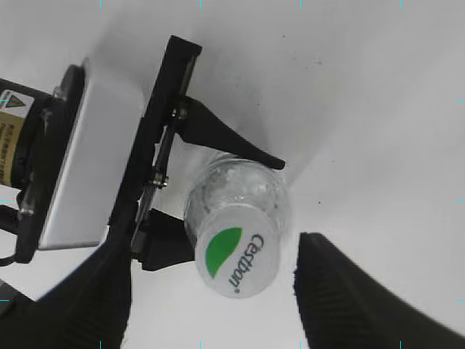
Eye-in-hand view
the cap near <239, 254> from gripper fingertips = 1.9 cm
